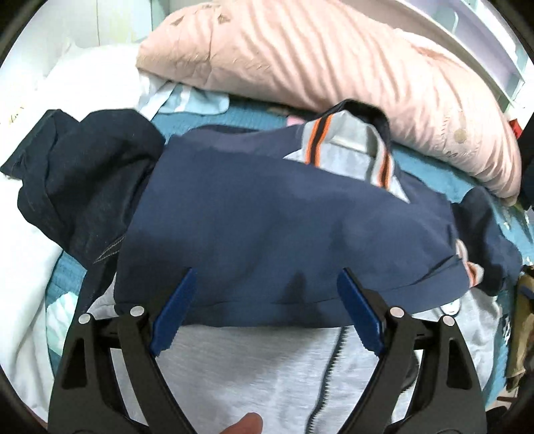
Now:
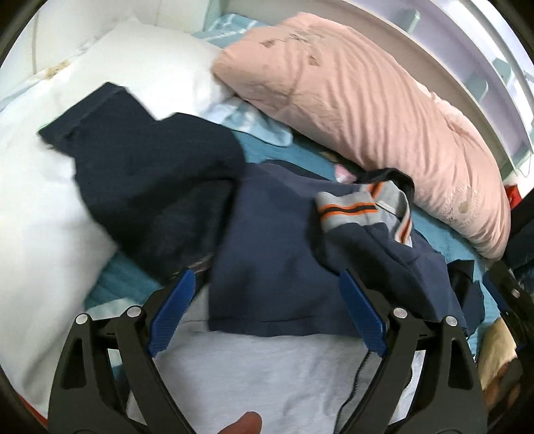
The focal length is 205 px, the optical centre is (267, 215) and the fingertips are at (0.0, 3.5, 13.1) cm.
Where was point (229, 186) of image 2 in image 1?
[144, 163]
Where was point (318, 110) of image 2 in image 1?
[241, 63]
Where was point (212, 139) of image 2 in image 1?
[115, 122]
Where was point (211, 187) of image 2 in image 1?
[131, 170]
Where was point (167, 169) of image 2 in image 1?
[72, 162]
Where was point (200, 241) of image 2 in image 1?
[117, 224]
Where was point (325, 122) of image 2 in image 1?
[253, 72]
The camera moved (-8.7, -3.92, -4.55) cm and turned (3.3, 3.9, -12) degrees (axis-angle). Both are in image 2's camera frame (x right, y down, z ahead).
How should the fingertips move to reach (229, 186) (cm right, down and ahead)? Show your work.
Same point in image 1: (144, 163)
Lens distortion: too large to triangulate
Estimated depth: about 22.3 cm
Right of the camera = (x - centre x) * depth / focal length = (229 - 267) * 22.3 / 205 = -4.1 cm
Down from the camera = (y - centre y) * depth / focal length = (186 - 215) * 22.3 / 205 = -3.2 cm
Offset = (right, down, depth) - fingertips = (-4.1, -3.2, 22.3) - (0.0, 3.5, 13.1) = (-4.1, -6.7, 9.2) cm
Between the fingers? no
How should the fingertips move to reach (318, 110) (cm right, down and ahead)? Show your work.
Same point in image 1: (241, 63)
Lens distortion: too large to triangulate
Estimated depth: about 27.8 cm
Right of the camera: about 7.8 cm
Down from the camera: about -16.0 cm
Offset = (right, down, depth) - fingertips = (7.8, -16.0, 27.8) - (0.0, 3.5, 13.1) = (7.8, -19.5, 14.7) cm
Between the fingers? no
